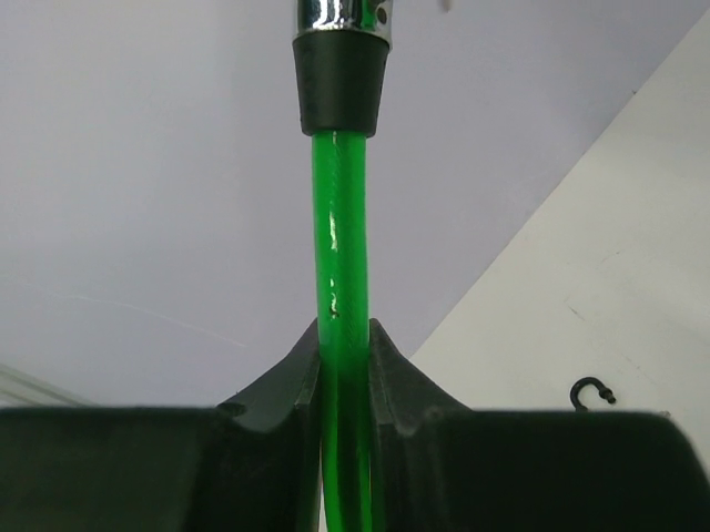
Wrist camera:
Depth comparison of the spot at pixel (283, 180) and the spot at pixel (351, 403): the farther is the spot at pixel (283, 180).
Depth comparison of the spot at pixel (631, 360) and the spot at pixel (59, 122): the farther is the spot at pixel (59, 122).
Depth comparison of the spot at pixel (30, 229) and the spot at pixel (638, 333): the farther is the spot at pixel (30, 229).
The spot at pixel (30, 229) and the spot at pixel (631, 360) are 70 centimeters apart.
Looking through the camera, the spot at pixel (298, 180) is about 56 centimeters away.
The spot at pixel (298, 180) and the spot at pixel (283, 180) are 2 centimeters apart.
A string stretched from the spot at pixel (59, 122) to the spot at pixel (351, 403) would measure 57 centimeters.
